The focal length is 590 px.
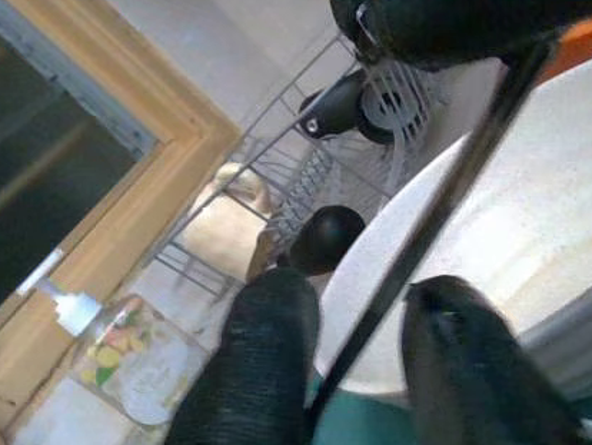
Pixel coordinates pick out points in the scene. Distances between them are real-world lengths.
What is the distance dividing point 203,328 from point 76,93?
1.143 ft

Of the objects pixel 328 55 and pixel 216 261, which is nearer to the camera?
pixel 216 261

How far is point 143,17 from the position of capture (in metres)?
0.734

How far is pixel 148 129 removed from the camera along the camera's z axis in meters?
0.744

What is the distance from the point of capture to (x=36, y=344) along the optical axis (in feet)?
1.625

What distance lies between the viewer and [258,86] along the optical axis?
32.09 inches

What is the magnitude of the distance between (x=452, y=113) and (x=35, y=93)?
0.479 meters

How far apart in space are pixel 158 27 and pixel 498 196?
600 millimetres

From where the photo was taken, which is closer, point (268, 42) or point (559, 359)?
point (559, 359)

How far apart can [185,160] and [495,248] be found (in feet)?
1.618

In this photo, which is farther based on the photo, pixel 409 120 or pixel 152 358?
pixel 409 120

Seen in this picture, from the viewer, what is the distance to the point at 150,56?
722 millimetres

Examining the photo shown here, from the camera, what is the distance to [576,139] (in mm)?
232

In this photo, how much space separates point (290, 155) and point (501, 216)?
0.541 meters

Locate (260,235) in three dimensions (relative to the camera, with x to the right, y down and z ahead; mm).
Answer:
(-32, 13, 526)

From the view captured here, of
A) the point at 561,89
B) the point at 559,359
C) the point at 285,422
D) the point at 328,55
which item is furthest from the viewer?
the point at 328,55

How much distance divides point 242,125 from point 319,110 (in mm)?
175

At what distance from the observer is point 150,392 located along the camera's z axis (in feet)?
1.324

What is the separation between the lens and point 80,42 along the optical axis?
2.318 ft

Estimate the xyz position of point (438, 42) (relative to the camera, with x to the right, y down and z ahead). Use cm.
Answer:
(1.5, -1.9, 6.2)

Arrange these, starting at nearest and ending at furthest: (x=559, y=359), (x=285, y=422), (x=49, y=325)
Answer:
1. (x=285, y=422)
2. (x=559, y=359)
3. (x=49, y=325)

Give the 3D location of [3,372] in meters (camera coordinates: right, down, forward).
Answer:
(-0.241, 0.124, 0.470)

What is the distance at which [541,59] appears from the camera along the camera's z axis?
0.067m
